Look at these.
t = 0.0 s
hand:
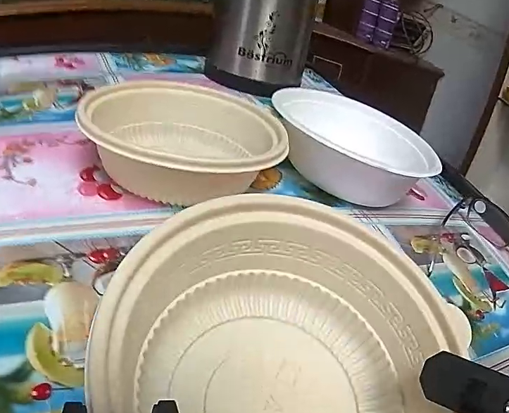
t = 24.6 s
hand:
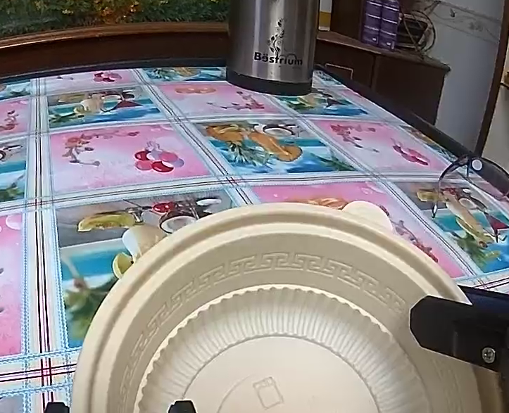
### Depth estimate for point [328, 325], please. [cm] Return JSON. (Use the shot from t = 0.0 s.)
{"value_cm": 18.7}

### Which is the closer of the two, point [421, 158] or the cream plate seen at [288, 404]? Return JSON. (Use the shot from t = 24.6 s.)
{"value": "cream plate seen at [288, 404]"}

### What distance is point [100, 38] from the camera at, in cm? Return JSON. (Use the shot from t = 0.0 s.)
{"value_cm": 113.9}

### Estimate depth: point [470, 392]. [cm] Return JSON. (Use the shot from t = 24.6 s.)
{"value_cm": 14.0}

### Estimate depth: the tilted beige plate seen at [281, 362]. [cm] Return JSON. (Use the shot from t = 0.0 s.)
{"value_cm": 17.5}

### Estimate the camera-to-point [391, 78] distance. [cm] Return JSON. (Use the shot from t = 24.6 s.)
{"value_cm": 154.8}

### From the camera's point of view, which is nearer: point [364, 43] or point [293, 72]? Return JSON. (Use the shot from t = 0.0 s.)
{"value": "point [293, 72]"}

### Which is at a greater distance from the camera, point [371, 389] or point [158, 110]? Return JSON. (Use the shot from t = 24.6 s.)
{"value": "point [158, 110]"}

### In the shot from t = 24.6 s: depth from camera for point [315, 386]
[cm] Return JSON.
{"value_cm": 16.5}

